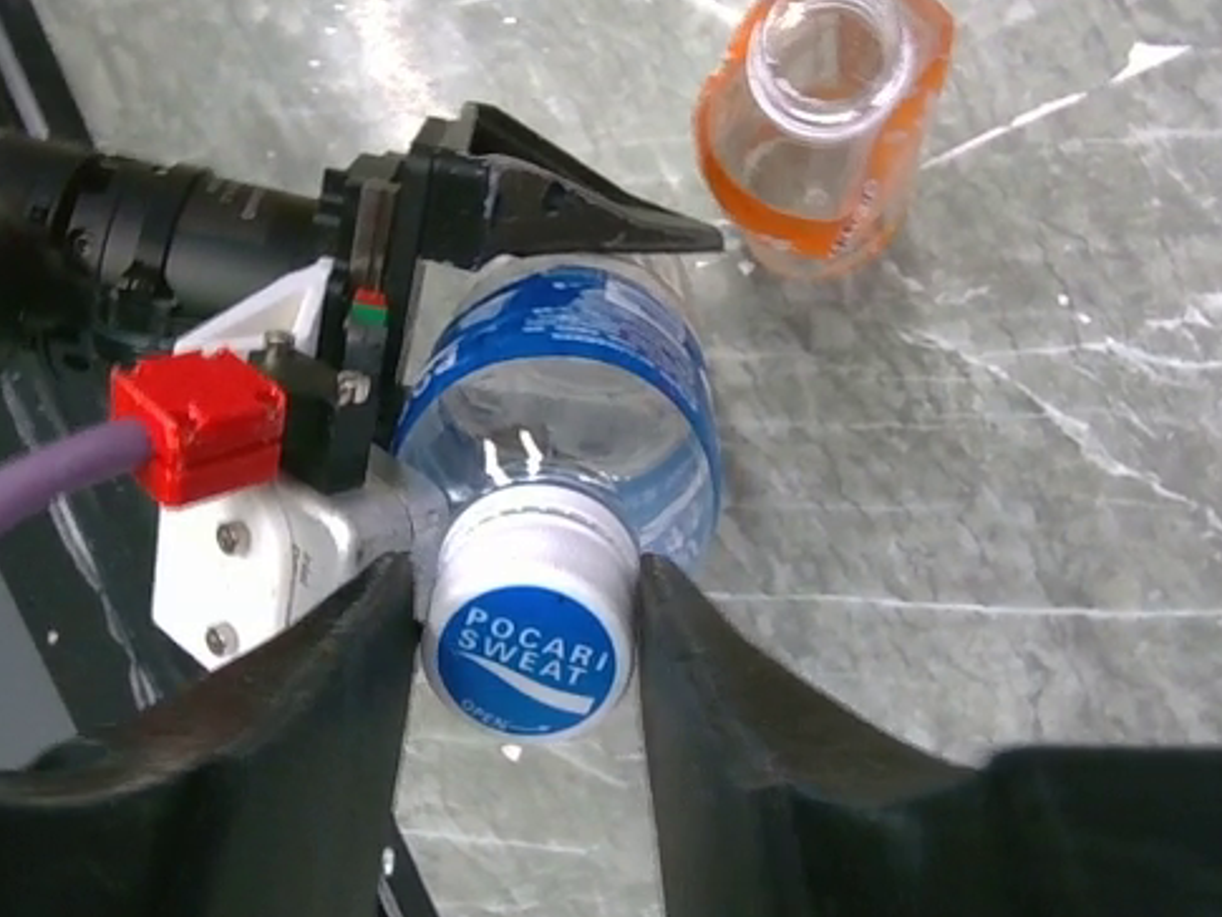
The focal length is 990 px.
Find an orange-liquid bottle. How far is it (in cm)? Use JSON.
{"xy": [817, 107], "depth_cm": 19.3}
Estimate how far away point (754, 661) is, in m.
0.100
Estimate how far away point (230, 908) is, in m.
0.067
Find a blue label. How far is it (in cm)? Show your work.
Position in the image: (530, 663)
Opposite edges: (450, 622), (605, 700)
Apparent span = √((605 - 450)² + (700 - 622)²) = 174 px
True span ≈ 2.4 cm
Distance = focal length × true span / apparent span = 990 × 2.4 / 174 = 13.7 cm
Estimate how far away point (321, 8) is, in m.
0.429
